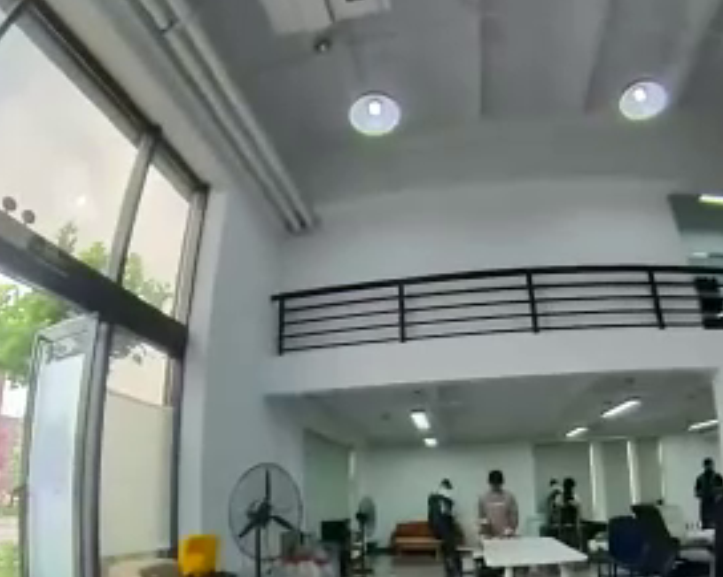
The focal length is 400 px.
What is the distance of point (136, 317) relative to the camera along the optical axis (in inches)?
116.98

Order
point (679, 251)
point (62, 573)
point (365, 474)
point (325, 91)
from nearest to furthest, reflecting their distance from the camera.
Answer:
point (62, 573) → point (679, 251) → point (325, 91) → point (365, 474)

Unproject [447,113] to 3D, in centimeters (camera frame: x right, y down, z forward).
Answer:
(104.5, -226.3, 517.4)

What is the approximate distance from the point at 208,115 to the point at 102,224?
4.830ft

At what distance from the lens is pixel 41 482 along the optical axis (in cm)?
213.4

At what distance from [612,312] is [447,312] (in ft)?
5.812

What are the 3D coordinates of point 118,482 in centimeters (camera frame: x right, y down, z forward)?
(-182.1, 127.9, 243.3)

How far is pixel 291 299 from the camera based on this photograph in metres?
4.851

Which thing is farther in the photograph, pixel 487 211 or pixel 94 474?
pixel 487 211

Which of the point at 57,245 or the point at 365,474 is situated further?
the point at 365,474

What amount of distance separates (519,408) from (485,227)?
2235mm

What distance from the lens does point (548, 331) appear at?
3.763 m

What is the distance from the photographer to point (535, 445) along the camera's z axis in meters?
5.958

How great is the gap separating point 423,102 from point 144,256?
3669 mm

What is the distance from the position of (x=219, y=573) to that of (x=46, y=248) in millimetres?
2630

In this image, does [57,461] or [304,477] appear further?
[304,477]

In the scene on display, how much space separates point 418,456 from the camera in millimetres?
6412

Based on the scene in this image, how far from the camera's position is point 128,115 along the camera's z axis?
3.388 metres

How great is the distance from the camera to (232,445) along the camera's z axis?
3.406 metres

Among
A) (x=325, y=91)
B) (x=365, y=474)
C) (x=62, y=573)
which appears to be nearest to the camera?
(x=62, y=573)

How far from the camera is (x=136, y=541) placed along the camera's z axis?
2379 mm

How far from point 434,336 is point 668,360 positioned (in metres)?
2.430

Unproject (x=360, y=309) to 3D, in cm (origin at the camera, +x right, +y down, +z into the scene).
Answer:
(-1.6, 23.3, 458.4)
